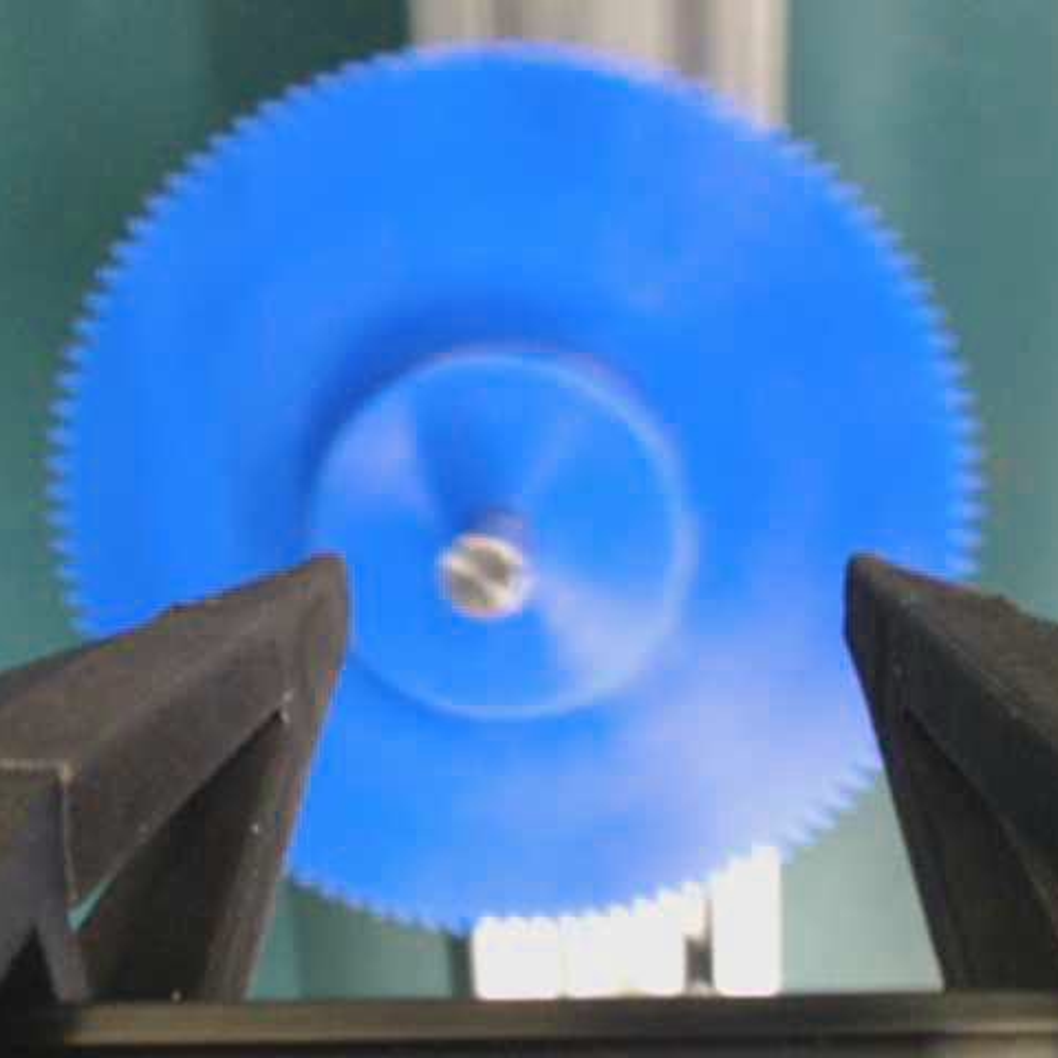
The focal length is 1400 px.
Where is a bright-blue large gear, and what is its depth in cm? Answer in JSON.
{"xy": [686, 289], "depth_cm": 22.2}
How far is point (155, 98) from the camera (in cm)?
26.4
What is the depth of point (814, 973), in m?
0.305
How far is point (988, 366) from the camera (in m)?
0.274
